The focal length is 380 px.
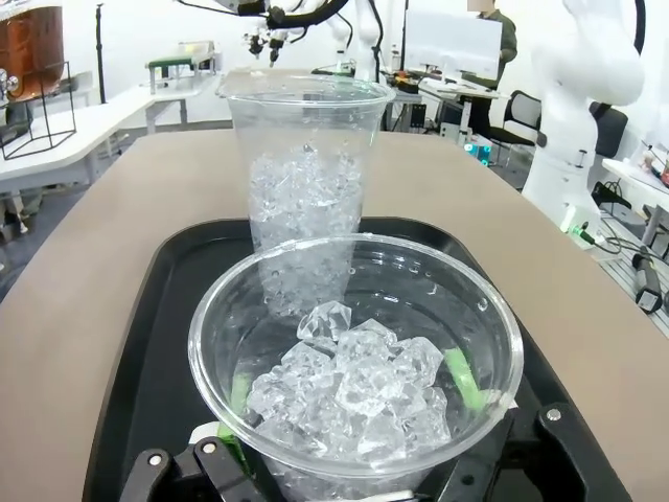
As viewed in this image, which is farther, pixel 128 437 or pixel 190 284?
pixel 190 284

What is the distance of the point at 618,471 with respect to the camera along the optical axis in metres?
0.15

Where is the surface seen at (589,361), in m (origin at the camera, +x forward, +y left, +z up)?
(0.231, -0.189, -0.078)

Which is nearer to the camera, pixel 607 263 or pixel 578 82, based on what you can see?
pixel 578 82

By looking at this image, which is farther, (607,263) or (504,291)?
(607,263)

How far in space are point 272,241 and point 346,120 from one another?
0.08 meters

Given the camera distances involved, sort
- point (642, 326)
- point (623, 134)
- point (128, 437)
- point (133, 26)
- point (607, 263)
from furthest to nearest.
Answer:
point (133, 26)
point (623, 134)
point (607, 263)
point (642, 326)
point (128, 437)

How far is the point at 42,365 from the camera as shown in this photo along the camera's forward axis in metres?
0.19

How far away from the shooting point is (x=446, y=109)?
2.39 meters

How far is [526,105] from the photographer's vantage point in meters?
2.67

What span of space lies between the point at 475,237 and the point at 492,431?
305 millimetres

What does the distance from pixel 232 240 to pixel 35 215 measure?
9.266 ft

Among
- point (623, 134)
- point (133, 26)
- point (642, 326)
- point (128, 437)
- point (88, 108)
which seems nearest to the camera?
point (128, 437)

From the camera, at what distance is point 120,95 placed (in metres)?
1.92

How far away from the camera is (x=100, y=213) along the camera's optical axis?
1.198 ft

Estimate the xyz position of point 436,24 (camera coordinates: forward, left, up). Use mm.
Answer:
(1869, -589, 1356)

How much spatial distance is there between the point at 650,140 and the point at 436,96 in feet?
6.01

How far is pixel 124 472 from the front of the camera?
0.15 meters

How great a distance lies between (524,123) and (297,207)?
10.436 ft

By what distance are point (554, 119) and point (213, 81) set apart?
7.198 feet

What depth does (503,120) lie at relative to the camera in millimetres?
3092

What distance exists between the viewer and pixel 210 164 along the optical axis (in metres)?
0.48

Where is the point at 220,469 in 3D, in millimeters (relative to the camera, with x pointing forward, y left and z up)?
(85, 30, -55)
